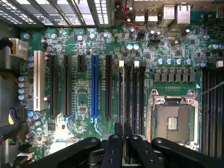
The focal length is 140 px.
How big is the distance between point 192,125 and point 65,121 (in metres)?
0.192

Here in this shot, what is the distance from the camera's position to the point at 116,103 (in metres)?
0.206

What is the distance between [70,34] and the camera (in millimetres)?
207

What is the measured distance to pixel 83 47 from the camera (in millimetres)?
207

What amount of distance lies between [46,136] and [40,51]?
0.416ft

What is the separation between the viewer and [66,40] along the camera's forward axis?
0.680 ft

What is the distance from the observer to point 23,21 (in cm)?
18.8

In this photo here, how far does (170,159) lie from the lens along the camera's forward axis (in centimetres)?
9.3

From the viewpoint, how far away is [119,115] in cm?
20.6

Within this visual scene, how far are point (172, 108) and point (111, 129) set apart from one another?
0.317 feet

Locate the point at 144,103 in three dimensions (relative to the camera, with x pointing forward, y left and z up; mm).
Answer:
(205, -48, -27)

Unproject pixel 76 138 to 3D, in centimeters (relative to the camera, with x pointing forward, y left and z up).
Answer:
(20.8, 5.3, -8.0)

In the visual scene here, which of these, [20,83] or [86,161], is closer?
[86,161]

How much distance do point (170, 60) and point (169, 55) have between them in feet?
0.042

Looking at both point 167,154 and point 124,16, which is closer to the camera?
point 167,154

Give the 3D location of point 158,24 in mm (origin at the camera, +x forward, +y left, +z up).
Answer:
(198, -68, 89)

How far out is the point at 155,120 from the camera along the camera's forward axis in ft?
0.671

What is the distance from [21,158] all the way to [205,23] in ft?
1.089

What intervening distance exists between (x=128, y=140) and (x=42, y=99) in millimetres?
148

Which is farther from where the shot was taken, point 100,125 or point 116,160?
point 100,125

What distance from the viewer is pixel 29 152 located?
0.209 m
